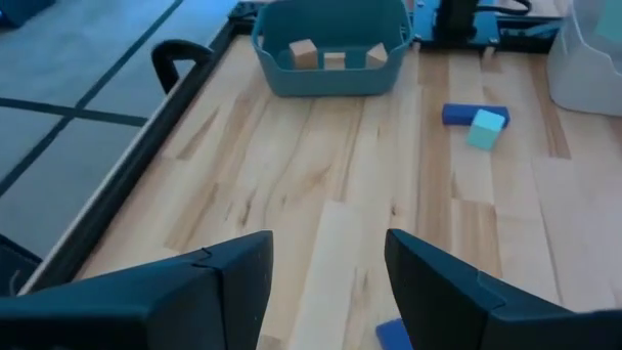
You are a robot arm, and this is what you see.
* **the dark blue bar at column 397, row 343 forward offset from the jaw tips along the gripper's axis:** 10.6cm
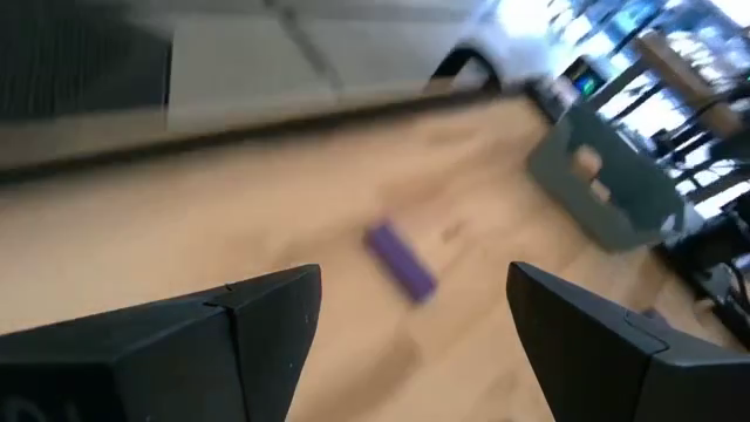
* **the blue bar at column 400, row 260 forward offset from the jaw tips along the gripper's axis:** 19.1cm
